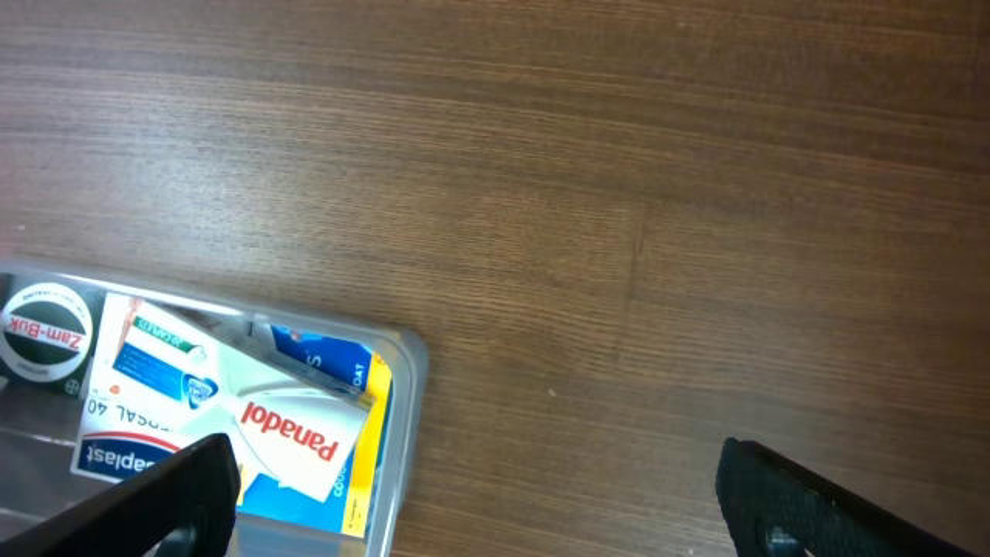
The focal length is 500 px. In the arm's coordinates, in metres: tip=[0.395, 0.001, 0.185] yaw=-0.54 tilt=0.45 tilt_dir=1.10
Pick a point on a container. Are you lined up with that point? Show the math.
Container: pixel (42, 488)
Going straight down, the gripper lands at: (503, 343)
Error right in the image ≈ -0.287 m
Error up in the image ≈ -0.094 m
Image right, in the arm's axes = (cos(yaw), sin(yaw)) = (cos(-0.54), sin(-0.54)) = (0.858, -0.514)
Image up, in the arm's axes = (-sin(yaw), cos(yaw)) = (0.514, 0.858)
Move = error right · image right + error up · image up = -0.287 · (0.858, -0.514) + (-0.094) · (0.514, 0.858) = (-0.295, 0.067) m
New position = tip + move = (0.395, 0.001) + (-0.295, 0.067) = (0.100, 0.068) m
Distance to move = √((-0.295)² + 0.067²) = 0.303 m
Lined up (within 0.02 m)? 0.303 ≥ 0.02, so no
